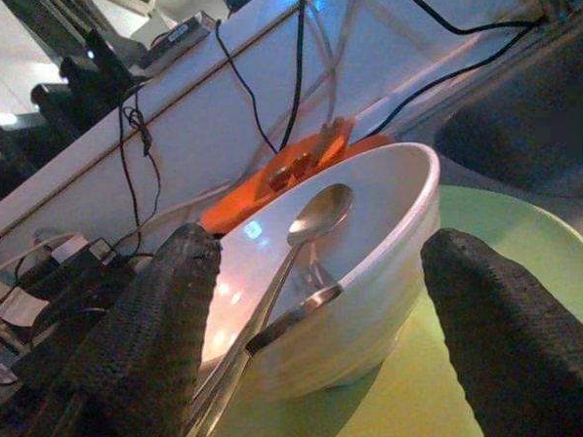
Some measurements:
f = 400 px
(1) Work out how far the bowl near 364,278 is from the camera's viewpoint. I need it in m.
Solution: It's 0.114 m away.
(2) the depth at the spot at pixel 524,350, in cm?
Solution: 6.5 cm or so.
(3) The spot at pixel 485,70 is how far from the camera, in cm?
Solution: Somewhere near 47.9 cm.
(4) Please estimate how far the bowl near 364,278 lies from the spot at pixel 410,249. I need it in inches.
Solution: Roughly 0.8 in.
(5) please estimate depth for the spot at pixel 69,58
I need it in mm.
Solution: About 575 mm.
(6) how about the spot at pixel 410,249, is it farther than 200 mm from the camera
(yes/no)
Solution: No.
